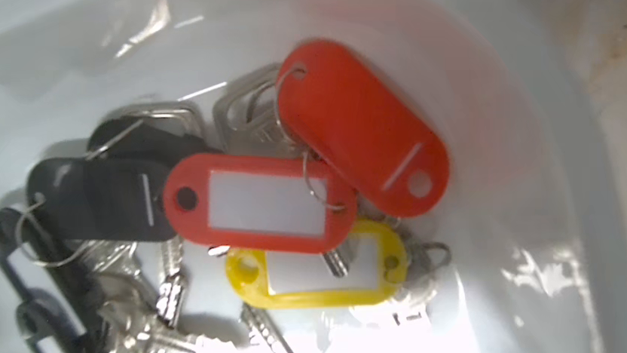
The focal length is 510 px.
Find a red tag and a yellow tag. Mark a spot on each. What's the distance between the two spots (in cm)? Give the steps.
Red tag: pixel (339, 106), depth ~ 12.0 cm
Yellow tag: pixel (274, 279), depth ~ 13.5 cm
Gap in the image plane ~ 4.3 cm
Depth gap = 13.5 - 12.0 = 1.5 cm
Distance = sqrt(gap in the image plane**2 + depth gap**2) = sqrt(4.3**2 + 1.5**2) = 4.6 cm
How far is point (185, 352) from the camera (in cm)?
15.0
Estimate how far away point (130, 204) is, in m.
0.134
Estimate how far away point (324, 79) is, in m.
0.120
